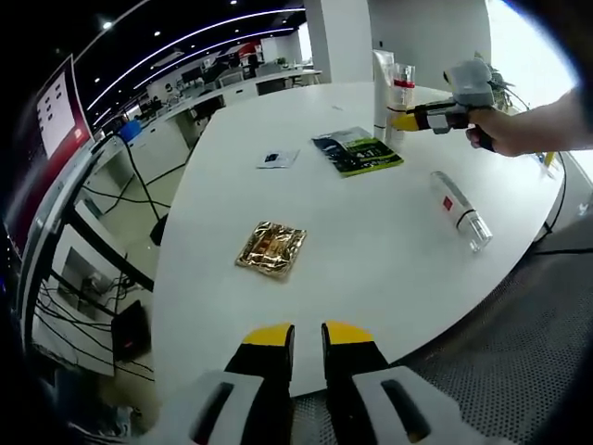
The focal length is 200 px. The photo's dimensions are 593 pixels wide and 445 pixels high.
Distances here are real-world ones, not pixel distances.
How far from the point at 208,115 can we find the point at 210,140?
284.1 centimetres

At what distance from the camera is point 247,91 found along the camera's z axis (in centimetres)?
174.4

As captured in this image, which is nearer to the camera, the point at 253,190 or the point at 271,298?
the point at 271,298

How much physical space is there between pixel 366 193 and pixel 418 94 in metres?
0.946

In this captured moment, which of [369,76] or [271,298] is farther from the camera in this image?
[369,76]

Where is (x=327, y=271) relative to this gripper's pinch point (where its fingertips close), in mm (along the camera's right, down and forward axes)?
(24, -15, 61)

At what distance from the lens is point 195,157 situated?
0.424 meters

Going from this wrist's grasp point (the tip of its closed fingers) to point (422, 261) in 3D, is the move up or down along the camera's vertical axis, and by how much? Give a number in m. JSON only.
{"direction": "up", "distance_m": 0.022}

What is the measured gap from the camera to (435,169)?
0.266 metres

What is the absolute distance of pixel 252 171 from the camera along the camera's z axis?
316mm

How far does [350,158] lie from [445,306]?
25.5 centimetres

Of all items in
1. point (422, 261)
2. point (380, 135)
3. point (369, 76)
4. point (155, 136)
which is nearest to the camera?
point (422, 261)

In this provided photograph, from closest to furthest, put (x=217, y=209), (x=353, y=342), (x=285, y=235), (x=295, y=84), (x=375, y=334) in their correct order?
(x=353, y=342) → (x=375, y=334) → (x=285, y=235) → (x=217, y=209) → (x=295, y=84)

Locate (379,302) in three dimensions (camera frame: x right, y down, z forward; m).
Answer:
(0.066, 0.061, 0.158)

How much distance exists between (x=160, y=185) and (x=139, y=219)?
0.551m

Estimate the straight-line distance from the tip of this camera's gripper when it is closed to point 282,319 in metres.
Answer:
0.048

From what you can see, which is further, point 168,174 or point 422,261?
point 168,174

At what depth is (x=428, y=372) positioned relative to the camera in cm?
10.9

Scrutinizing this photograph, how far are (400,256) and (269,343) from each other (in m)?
0.154

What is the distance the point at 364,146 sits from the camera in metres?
0.318

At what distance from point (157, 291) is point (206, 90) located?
373.7 cm

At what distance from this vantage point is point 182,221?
26.6cm

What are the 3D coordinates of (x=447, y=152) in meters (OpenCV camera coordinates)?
(0.297, -0.169, 0.300)

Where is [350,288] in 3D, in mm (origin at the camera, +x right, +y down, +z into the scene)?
(42, 50, 170)

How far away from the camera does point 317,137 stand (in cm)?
36.3

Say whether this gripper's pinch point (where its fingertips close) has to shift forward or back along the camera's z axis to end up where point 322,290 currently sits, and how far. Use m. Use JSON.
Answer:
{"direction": "forward", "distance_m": 0.049}

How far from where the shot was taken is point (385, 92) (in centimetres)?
24.4
